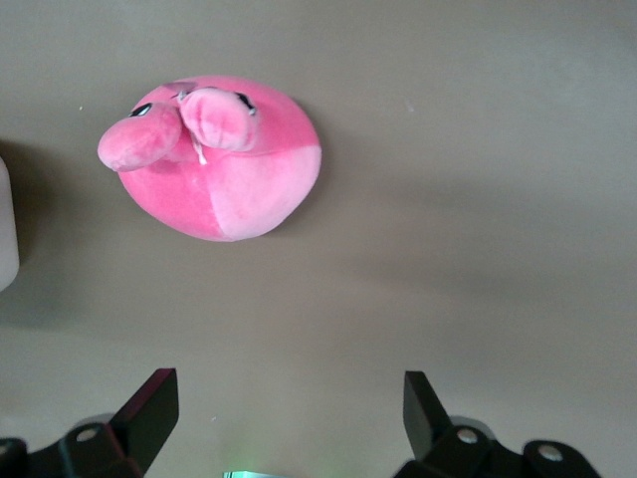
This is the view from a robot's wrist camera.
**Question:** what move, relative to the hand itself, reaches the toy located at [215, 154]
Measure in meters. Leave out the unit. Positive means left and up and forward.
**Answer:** [+0.068, +0.109, +0.142]

